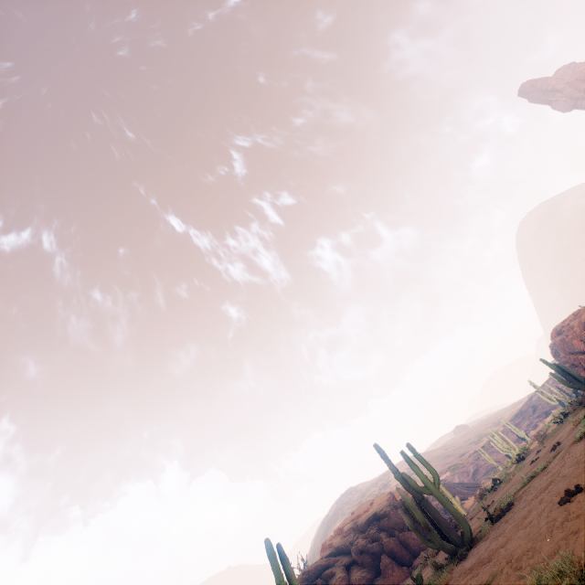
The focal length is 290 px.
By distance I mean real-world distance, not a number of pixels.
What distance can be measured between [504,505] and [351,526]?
15580 millimetres

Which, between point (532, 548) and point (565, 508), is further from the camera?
point (565, 508)

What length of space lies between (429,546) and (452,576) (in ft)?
6.13

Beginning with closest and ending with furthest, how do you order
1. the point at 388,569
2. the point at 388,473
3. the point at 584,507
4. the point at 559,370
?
the point at 584,507
the point at 388,569
the point at 559,370
the point at 388,473

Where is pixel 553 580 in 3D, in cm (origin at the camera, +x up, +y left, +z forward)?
(-261, -236, 265)

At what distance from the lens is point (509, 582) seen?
3.96 meters

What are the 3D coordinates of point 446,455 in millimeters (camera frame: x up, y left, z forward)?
(-38663, -36497, 69312)

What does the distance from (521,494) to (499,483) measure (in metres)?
10.2

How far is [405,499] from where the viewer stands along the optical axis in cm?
968

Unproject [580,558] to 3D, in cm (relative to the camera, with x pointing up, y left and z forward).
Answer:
(-263, -285, 289)

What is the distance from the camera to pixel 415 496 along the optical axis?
33.8 feet

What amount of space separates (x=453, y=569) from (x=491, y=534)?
1.45 m

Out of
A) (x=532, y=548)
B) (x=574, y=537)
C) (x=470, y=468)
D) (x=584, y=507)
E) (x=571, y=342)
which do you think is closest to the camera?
(x=574, y=537)

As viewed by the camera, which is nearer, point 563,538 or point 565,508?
point 563,538

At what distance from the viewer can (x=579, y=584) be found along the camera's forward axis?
7.57 ft

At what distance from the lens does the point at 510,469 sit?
2448 cm

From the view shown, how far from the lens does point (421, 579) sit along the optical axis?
725 centimetres

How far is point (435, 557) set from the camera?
13.9m

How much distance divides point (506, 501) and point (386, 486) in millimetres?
73538

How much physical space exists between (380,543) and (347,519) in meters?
6.16

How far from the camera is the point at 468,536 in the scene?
9.03m

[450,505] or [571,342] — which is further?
[571,342]

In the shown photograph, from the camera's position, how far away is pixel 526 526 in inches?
223
